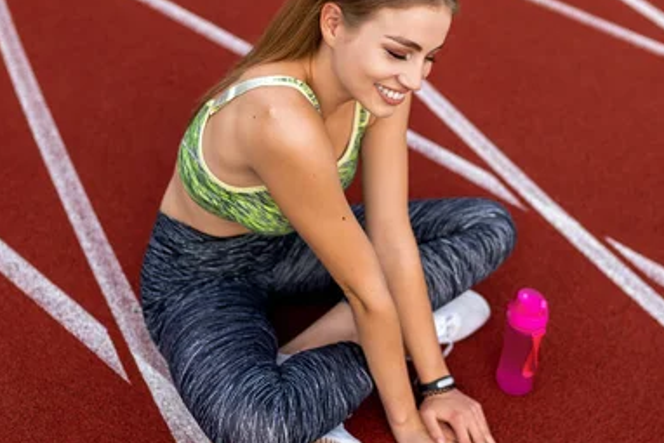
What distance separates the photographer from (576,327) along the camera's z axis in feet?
11.3

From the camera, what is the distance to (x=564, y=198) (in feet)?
12.8

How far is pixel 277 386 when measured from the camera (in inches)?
111

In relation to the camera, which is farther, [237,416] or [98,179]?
[98,179]

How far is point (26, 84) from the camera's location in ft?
14.3

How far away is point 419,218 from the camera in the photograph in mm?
3354

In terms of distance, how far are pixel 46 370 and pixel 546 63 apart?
259cm

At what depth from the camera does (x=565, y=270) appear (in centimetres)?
363

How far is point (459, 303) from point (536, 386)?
0.38m

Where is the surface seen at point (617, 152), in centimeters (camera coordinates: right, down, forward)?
(121, -29, 408)

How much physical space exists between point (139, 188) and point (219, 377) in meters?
1.32

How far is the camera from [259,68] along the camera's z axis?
273 centimetres

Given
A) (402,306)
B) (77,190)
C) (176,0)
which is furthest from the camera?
(176,0)

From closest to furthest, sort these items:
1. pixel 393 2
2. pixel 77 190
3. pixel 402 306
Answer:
pixel 393 2, pixel 402 306, pixel 77 190

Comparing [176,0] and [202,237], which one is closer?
[202,237]

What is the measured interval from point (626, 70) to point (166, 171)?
215cm

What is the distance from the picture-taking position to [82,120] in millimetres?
4213

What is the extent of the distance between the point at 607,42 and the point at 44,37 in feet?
8.66

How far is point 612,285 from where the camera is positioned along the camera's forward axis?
357 cm

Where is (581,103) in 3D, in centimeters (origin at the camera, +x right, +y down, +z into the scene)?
(111, -53, 431)

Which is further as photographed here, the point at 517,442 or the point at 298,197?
the point at 517,442

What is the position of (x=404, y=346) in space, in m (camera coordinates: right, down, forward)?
(0.23, 0.39, 3.08)

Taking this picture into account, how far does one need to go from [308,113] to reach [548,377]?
132 cm
